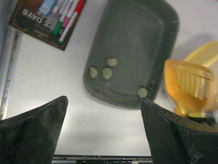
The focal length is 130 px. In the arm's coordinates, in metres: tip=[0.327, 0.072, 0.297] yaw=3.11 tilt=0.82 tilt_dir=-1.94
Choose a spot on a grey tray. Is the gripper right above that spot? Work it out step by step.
Grey tray: pixel (136, 41)
Spot straight below the gripper: (80, 79)
Gap right in the image ≈ 0.196 m
Gap up in the image ≈ 0.129 m
Image right, in the arm's axes = (cos(yaw), sin(yaw)) = (cos(3.11), sin(3.11)) = (-1.000, 0.032)
Image up, in the arm's axes = (-sin(yaw), cos(yaw)) = (-0.032, -1.000)
Move = gap right × image right + gap up × image up = 0.196 × (-1.000, 0.032) + 0.129 × (-0.032, -1.000) = (-0.200, -0.123) m
New position = tip + move = (0.327, 0.072) + (-0.200, -0.123) = (0.127, -0.051) m
Distance to move = √((-0.200)² + (-0.123)²) = 0.235 m
Lined up (within 0.02 m)? 0.235 ≥ 0.02, so no
